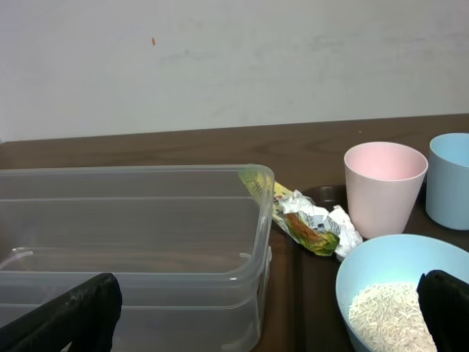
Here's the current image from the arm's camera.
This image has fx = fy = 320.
Query: Does the end effector have to travel left to line up with the bowl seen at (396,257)? (yes/no)
Result: No
Query: How far off are the gripper fingertips from the rice in inches?
Result: approx 7.3 inches
Query: How far does the hand need to go straight ahead to be even with the bowl in inches?
Result: Roughly 5.4 inches.
